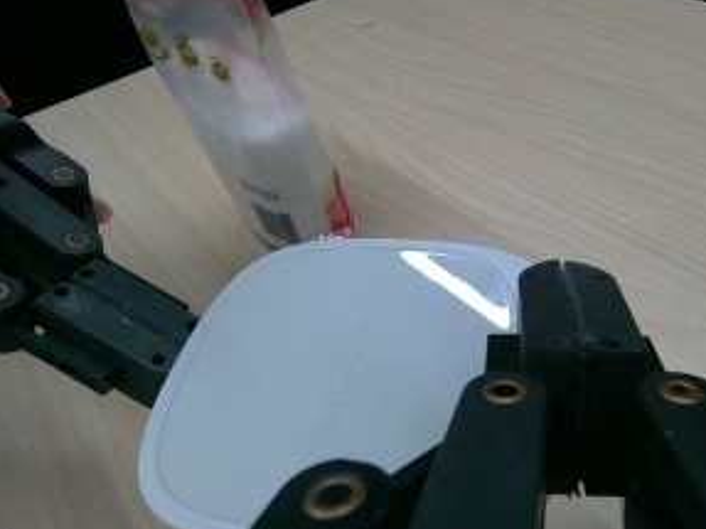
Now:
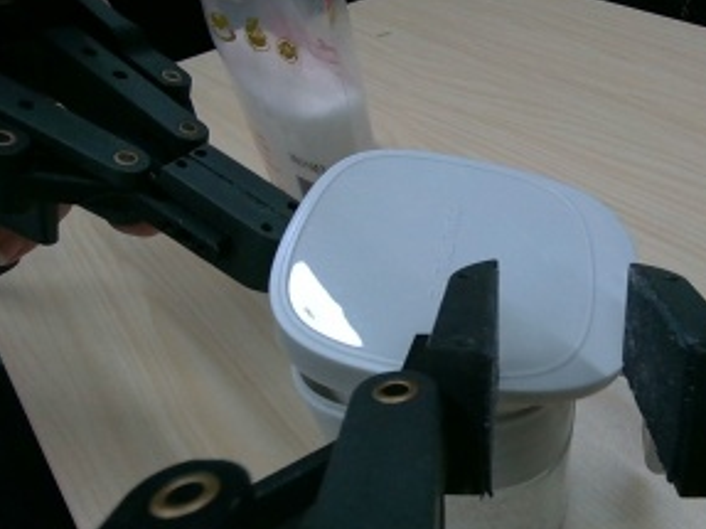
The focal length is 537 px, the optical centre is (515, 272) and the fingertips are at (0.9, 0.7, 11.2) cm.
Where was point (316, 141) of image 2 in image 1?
[264, 166]
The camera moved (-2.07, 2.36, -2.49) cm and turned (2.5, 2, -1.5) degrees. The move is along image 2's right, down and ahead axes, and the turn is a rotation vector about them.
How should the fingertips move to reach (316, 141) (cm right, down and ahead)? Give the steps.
Match in image 1: (264, 166)
Lens distortion: small
Without the rotation = (264, 166) rotated by (-2.5, -2, 1.5) degrees = (245, 182)
Parallax in x = 245 - 316 = -71 px
Pixels from centre = 245 - 515 = -270 px
Depth = (focal length * move right - pixels from centre * move ahead) / parallax = (537 * (-2.07) - (-270) * (-2.49)) / (-71) = (-1111.59 - 672.3) / (-71) = -1783.89 / (-71) = 25.1 cm
Right of the camera = (x - centre x) * depth / focal length = (316 - 515) * 25.1 / 537 = -9.3 cm
Down from the camera = (y - centre y) * depth / focal length = (141 - 272) * 25.1 / 537 = -6.1 cm
From the fingertips = (right, down, depth) - fingertips = (-9.3, -6.1, 25.1) - (0.9, 0.7, 11.2) = (-10.2, -6.8, 13.9) cm
Between the fingers? no
